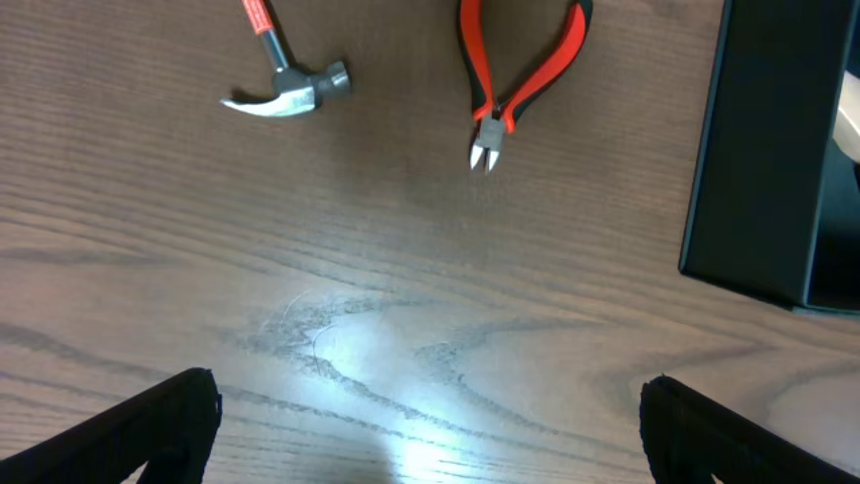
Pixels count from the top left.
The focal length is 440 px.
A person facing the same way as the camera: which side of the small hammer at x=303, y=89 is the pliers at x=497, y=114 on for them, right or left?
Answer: right
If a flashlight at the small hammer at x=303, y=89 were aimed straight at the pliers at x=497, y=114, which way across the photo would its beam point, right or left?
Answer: right
